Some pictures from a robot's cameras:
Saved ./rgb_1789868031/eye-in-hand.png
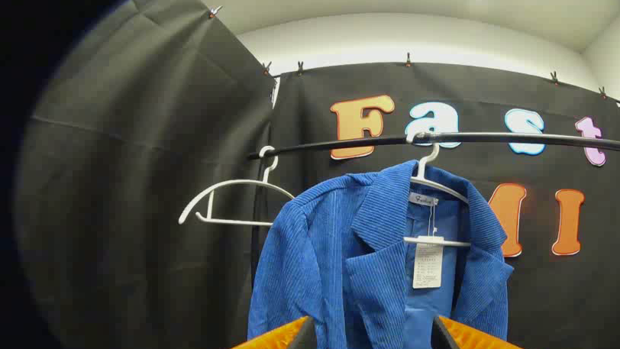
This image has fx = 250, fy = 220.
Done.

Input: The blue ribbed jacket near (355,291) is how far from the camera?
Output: about 0.246 m
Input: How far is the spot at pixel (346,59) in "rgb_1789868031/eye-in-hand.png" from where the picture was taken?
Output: about 1.173 m
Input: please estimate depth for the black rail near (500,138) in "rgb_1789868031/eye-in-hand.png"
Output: about 0.266 m
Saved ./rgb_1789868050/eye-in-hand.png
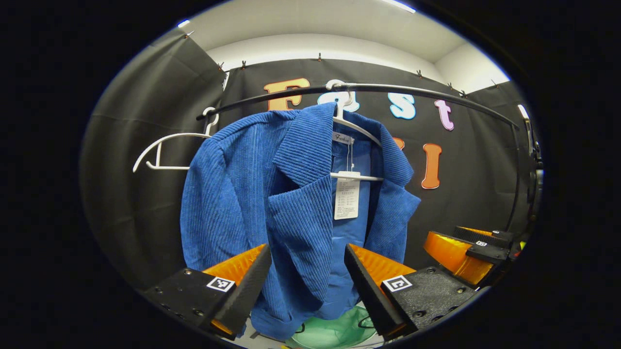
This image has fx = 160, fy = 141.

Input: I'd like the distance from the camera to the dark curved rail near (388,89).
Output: about 0.200 m
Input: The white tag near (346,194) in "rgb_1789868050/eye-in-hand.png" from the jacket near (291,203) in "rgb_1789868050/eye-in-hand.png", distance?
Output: about 0.122 m
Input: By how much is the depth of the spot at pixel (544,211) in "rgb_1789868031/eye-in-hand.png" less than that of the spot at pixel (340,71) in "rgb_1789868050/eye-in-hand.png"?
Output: 0.179 m
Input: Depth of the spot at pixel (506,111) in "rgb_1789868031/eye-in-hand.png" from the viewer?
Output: about 0.727 m
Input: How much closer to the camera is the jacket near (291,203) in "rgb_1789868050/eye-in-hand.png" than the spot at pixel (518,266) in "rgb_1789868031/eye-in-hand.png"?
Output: 0.390 m
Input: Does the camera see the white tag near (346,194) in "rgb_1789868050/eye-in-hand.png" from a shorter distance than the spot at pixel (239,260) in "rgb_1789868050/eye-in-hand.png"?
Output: no
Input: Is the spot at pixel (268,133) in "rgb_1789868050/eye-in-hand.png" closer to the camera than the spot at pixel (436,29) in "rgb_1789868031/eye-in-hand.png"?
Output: yes
